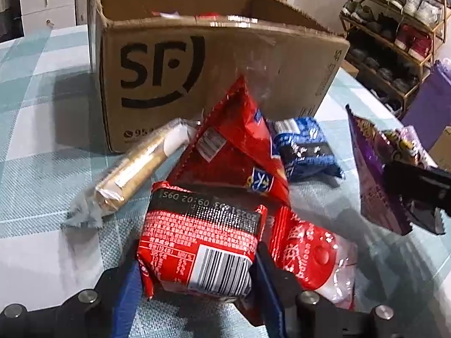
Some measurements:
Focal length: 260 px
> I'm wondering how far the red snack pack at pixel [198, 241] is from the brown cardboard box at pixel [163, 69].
102 mm
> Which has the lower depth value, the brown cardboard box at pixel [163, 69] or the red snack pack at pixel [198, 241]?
the red snack pack
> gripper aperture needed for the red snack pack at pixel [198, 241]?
48 mm
